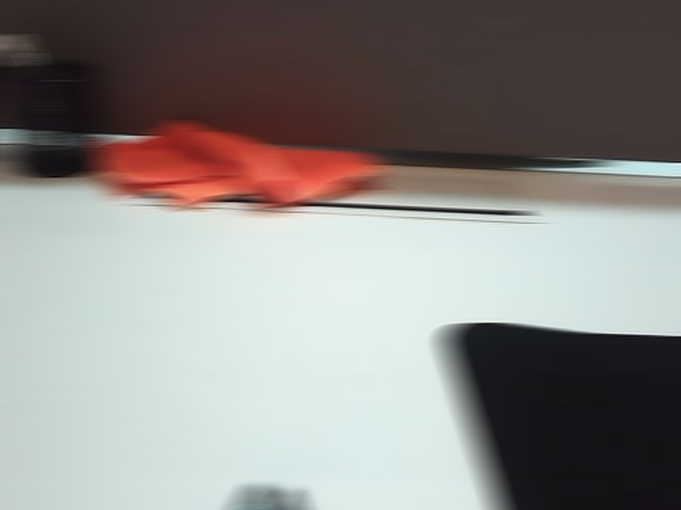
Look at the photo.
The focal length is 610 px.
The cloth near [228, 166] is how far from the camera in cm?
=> Close to 64.1 cm.
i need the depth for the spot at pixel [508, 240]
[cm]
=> The camera is 56.9 cm from the spot at pixel [508, 240].
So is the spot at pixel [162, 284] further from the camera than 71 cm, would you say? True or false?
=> false
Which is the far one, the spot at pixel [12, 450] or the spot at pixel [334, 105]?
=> The spot at pixel [334, 105] is the more distant one.
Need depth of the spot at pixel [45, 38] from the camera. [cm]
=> Close to 65.3 cm.
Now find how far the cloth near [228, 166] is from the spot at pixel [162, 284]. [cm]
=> Approximately 21.4 cm.
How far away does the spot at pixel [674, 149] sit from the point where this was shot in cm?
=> 72.4 cm.
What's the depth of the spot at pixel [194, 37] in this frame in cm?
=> About 65.3 cm from the camera.
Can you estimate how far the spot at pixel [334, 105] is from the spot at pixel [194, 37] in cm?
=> Approximately 16.4 cm.
